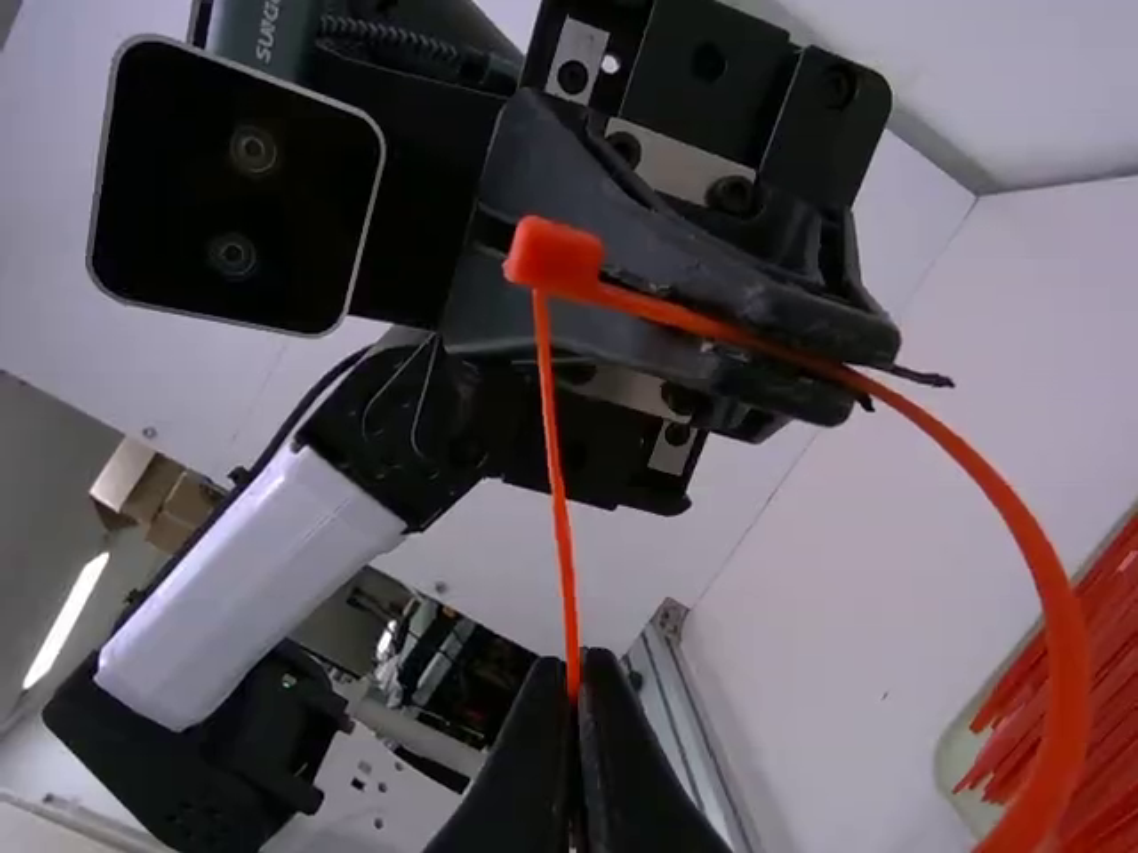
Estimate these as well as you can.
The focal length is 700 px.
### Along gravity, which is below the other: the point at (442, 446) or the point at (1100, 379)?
the point at (1100, 379)

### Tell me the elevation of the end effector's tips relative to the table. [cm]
39.2 cm

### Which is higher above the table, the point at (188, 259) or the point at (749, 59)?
the point at (188, 259)

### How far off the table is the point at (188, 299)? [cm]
47.2 cm

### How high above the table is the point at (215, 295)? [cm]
46.9 cm

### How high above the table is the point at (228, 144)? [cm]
47.7 cm

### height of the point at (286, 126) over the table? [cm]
47.2 cm

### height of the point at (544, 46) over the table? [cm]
44.5 cm

